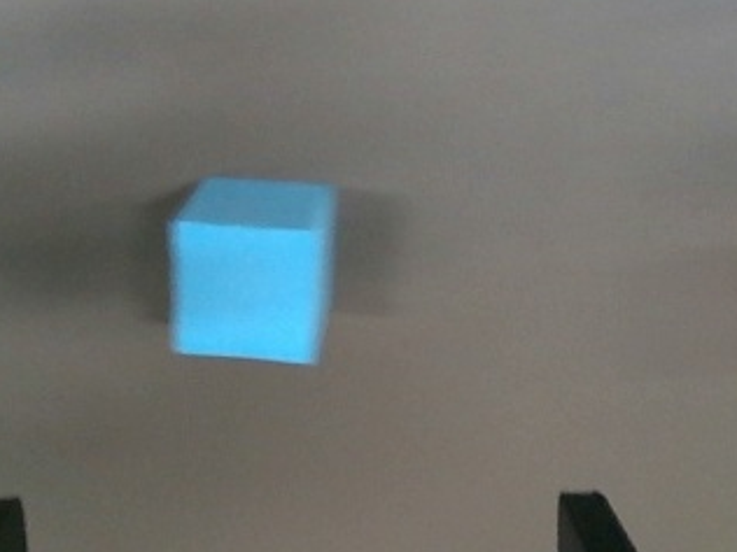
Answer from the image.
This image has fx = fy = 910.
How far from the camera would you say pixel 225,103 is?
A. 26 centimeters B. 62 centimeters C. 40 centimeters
C. 40 centimeters
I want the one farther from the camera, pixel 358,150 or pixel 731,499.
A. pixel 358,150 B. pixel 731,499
B. pixel 731,499
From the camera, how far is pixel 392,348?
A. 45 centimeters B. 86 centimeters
A. 45 centimeters
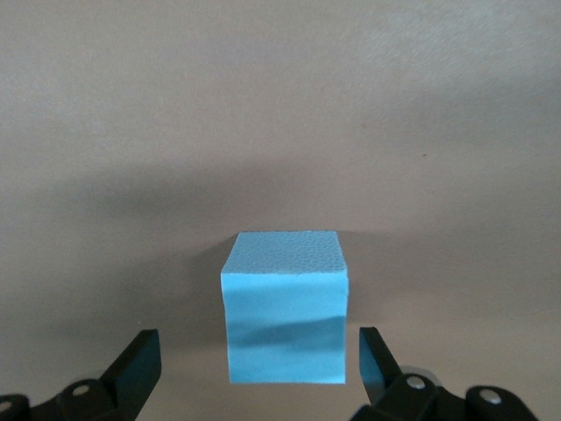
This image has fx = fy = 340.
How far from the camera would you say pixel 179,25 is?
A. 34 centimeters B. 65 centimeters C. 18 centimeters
C. 18 centimeters
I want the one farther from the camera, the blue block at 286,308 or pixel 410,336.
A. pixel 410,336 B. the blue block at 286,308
A. pixel 410,336
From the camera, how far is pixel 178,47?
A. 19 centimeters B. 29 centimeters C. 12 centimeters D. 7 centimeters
A. 19 centimeters
